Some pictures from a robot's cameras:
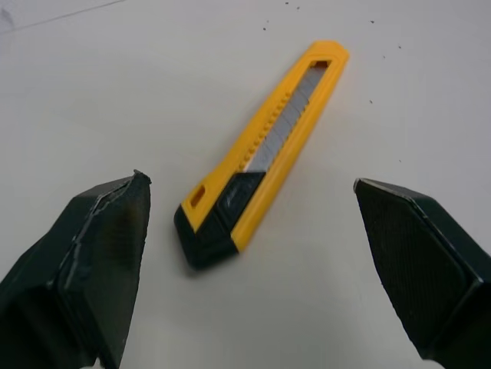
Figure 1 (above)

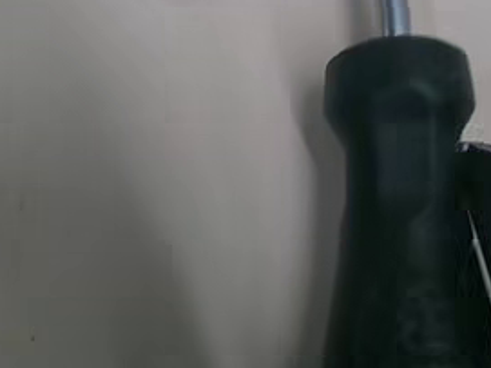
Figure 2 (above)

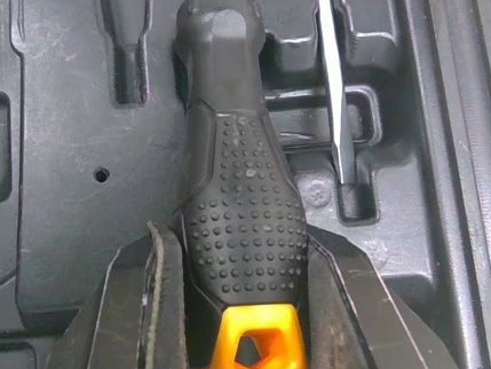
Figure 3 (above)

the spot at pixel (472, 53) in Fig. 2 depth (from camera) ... 11.3 cm.
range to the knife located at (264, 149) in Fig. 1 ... 14.6 cm.
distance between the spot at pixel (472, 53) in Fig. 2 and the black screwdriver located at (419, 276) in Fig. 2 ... 4.1 cm.
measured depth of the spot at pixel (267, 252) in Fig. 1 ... 12.8 cm.
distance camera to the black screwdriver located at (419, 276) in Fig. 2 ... 9.0 cm.
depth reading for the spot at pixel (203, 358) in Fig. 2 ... 10.2 cm.
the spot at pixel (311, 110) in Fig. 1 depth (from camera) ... 15.7 cm.
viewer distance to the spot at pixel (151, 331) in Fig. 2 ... 10.1 cm.
